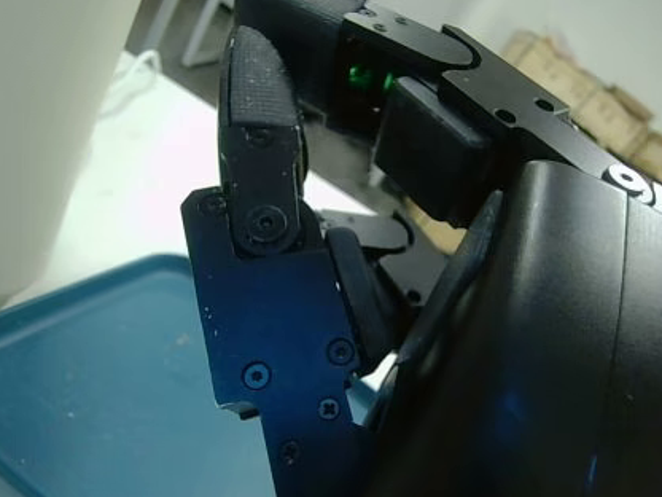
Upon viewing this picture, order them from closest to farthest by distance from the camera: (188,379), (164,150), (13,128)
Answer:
(13,128) → (188,379) → (164,150)

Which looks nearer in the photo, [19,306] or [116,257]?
[19,306]

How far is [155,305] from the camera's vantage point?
0.29 m

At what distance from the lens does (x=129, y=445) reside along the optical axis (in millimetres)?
213

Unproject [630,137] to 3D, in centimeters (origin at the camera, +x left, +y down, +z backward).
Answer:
(-192.6, -71.4, -294.1)

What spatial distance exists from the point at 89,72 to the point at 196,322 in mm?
149

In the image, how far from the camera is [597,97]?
2.96m

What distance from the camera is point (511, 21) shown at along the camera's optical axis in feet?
10.06

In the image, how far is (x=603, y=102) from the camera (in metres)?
2.95

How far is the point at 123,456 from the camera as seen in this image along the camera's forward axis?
0.21m

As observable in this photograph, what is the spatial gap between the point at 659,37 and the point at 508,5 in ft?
3.12

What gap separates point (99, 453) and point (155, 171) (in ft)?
0.87

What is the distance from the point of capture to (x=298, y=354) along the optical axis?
0.07 meters

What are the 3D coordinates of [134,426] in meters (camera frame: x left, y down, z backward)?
(0.088, 0.080, -0.221)

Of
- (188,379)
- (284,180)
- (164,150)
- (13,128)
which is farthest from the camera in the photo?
(164,150)

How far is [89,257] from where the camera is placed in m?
0.30

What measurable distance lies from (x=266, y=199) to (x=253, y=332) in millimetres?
22

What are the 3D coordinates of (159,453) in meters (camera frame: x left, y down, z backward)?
(0.076, 0.091, -0.216)

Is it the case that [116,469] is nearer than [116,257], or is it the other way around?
[116,469]

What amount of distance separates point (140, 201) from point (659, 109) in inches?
139.24

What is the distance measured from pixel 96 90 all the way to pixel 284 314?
0.570ft

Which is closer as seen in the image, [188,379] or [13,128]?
[13,128]

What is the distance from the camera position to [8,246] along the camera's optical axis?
0.22m
